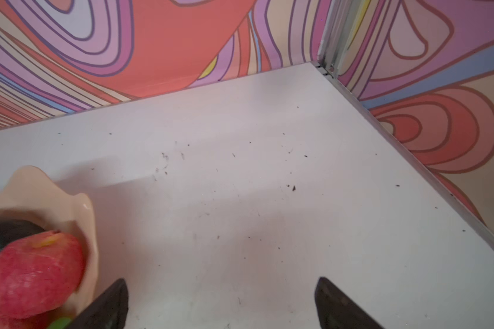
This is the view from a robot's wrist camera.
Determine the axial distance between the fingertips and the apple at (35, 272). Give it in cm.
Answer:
3.8 centimetres
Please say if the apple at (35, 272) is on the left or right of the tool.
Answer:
left
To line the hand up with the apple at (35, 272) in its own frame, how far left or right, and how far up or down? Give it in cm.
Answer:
left by 13.2 centimetres, down by 3.6 centimetres
